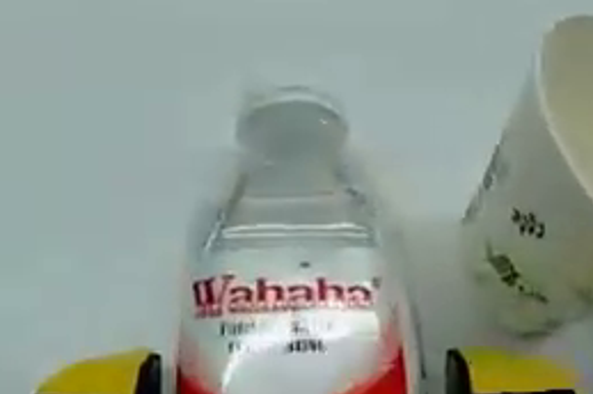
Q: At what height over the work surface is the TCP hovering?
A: The tips are 1.7 centimeters up.
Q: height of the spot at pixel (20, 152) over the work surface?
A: Its height is 0.0 centimeters.
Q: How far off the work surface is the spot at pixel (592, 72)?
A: It's 6.9 centimeters up.
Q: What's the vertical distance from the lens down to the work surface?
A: The camera is at 14.7 centimeters.
